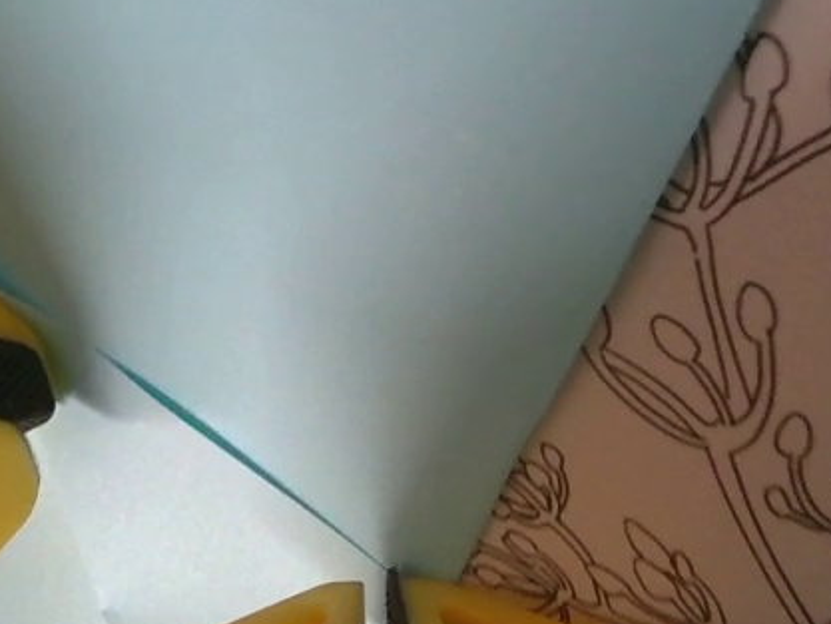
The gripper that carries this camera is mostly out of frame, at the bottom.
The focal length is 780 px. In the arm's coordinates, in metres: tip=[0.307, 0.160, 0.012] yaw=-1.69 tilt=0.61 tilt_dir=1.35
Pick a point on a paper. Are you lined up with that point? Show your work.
Paper: pixel (319, 124)
Going straight down, the gripper lands at: (395, 600)
Gap right in the image ≈ -0.008 m
Gap up in the image ≈ 0.057 m
Image right, in the arm's axes = (cos(yaw), sin(yaw)) = (cos(-1.69), sin(-1.69)) = (-0.119, -0.993)
Image up, in the arm's axes = (-sin(yaw), cos(yaw)) = (0.993, -0.119)
Move = gap right · image right + gap up · image up = -0.008 · (-0.119, -0.993) + 0.057 · (0.993, -0.119) = (0.058, 0.001) m
Target = tip + move = (0.307, 0.160) + (0.058, 0.001) = (0.365, 0.161) m
Length of the move = √(0.058² + 0.001²) = 0.058 m
Lined up (within 0.02 m)? 0.058 ≥ 0.02, so no
